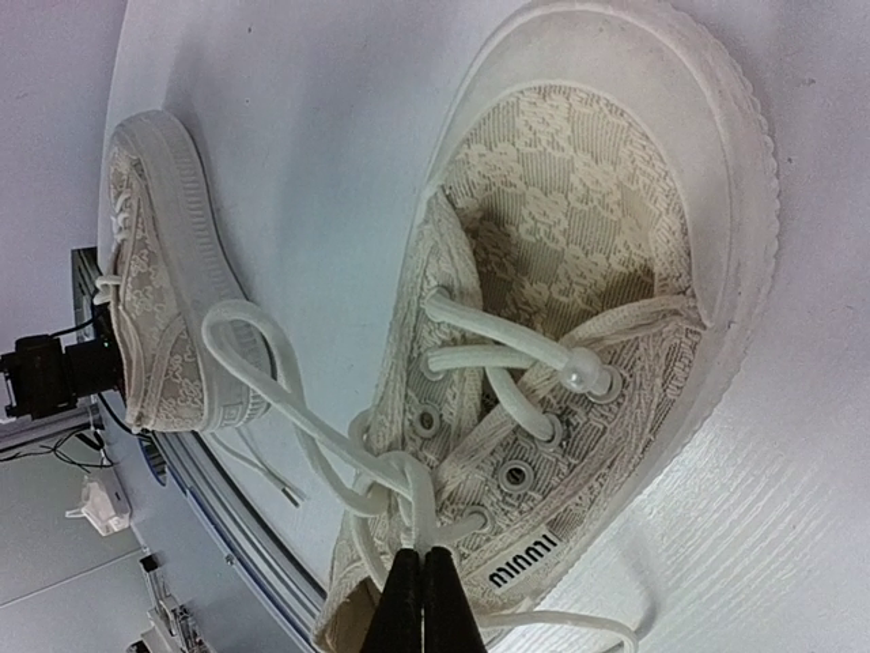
- the shoe near (170, 271) left or right of hand: Left
- vertical aim offset for the shoe near (170, 271), gripper frame: 0.7 cm up
- the sole near (204, 279) left/right of gripper: Left
- forward gap from the jaw tips along the gripper's axis to the shoe near (170, 271): 17.6 cm
